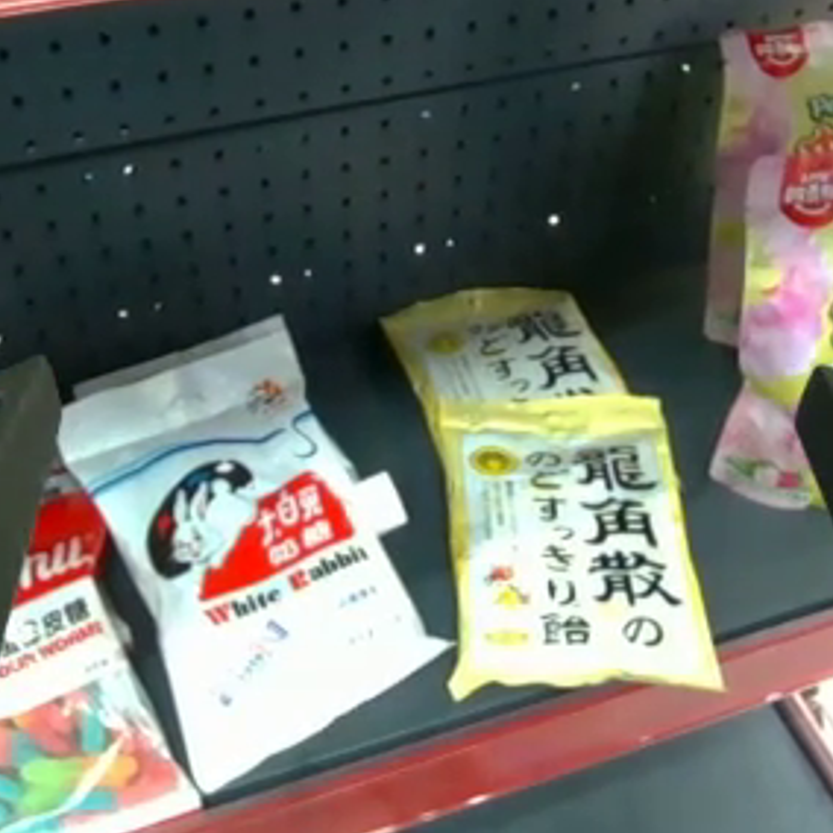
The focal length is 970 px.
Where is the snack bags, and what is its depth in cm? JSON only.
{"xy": [567, 529], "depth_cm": 51.7}
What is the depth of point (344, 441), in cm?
58.5
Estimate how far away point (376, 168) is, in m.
0.58
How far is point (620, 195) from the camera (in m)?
0.65
